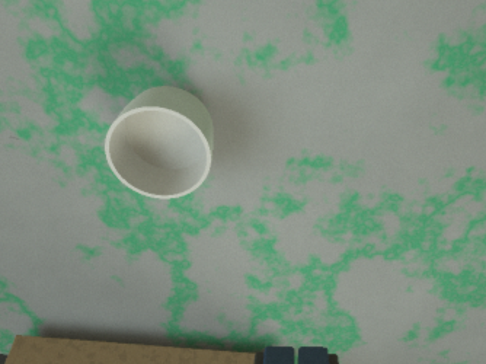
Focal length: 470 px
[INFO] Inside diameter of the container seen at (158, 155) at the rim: 3.6 centimeters
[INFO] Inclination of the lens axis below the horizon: 58 degrees
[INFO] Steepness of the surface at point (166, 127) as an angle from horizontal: 0 degrees
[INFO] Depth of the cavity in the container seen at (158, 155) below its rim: 1.9 centimeters
